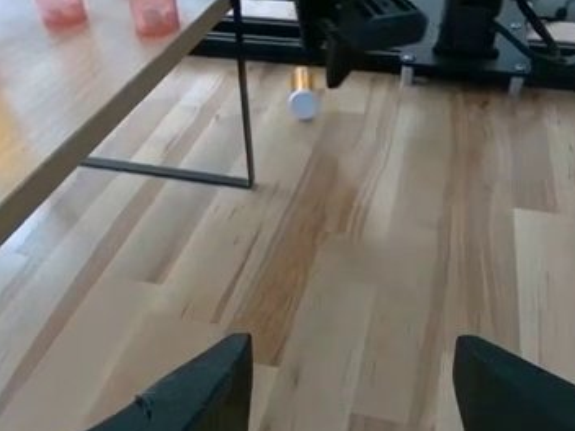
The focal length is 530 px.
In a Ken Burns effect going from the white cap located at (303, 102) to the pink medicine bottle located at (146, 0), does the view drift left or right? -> left
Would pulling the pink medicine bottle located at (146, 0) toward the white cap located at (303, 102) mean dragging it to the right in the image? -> yes
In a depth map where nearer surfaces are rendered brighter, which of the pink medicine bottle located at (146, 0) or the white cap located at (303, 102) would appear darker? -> the white cap
